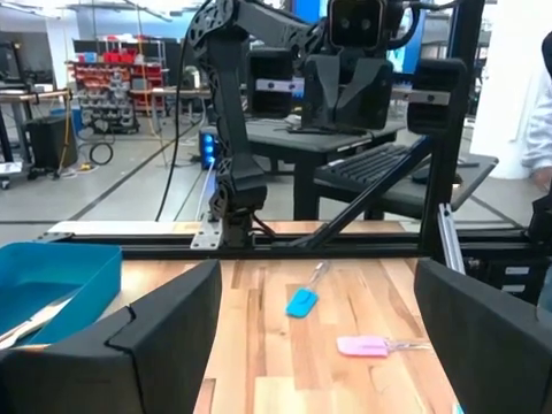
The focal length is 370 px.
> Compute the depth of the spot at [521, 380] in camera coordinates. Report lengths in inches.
2.5 inches
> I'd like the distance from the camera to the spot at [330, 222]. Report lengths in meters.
0.667 meters
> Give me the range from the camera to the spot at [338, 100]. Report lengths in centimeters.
26.9 centimeters
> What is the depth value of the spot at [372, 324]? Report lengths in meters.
0.504 meters
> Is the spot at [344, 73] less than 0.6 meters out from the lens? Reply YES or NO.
YES
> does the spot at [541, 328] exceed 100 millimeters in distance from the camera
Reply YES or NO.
NO
